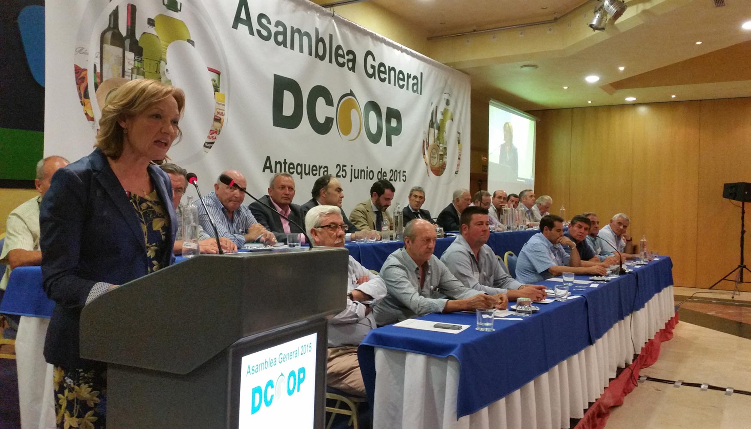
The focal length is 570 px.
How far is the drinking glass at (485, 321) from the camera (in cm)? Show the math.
Opposite edges: (485, 309), (485, 331)
Real size parallel to the image plane ≈ 8.8 cm
Size in pixels = 331 - 309 = 22 px
Depth = focal length * real size / size in pixels = 570 * 8.8 / 22 = 228.0 cm
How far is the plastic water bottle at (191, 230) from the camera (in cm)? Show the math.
Opposite edges: (191, 196), (192, 256)
Real size parallel to the image plane ≈ 21.8 cm
Size in pixels = sqrt((192 - 191)^2 + (256 - 196)^2) = 60 px
Depth = focal length * real size / size in pixels = 570 * 21.8 / 60 = 207.1 cm
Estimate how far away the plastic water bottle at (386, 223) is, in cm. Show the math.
Opposite edges: (386, 210), (384, 240)
Real size parallel to the image plane ≈ 25.0 cm
Size in pixels = sqrt((386 - 384)^2 + (240 - 210)^2) = 30 px
Depth = focal length * real size / size in pixels = 570 * 25.0 / 30 = 475.0 cm
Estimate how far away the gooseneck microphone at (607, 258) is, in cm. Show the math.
Opposite edges: (597, 235), (624, 271)
Real size parallel to the image plane ≈ 33.6 cm
Size in pixels = sqrt((624 - 597)^2 + (271 - 235)^2) = 45 px
Depth = focal length * real size / size in pixels = 570 * 33.6 / 45 = 425.6 cm
